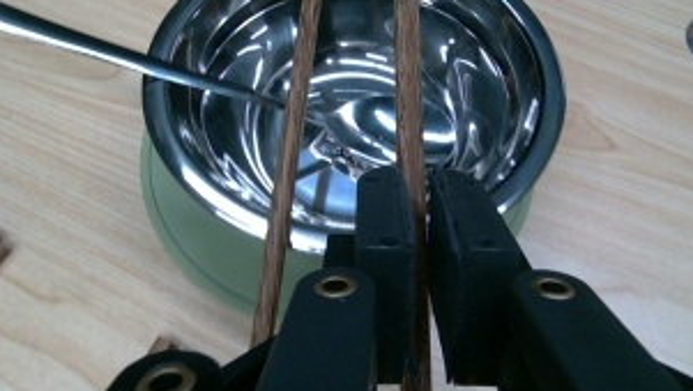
Depth reading at the green saucer @ (189, 233)? Roughly is fine. Say it as you would aloud.
=> Nineteen centimetres.
Is the spoon handle @ (61, 40) less than 22 centimetres away from where the picture was taken?
=> Yep.
Is pixel (226, 219) more than 25 centimetres from where the picture was taken?
=> Nope.
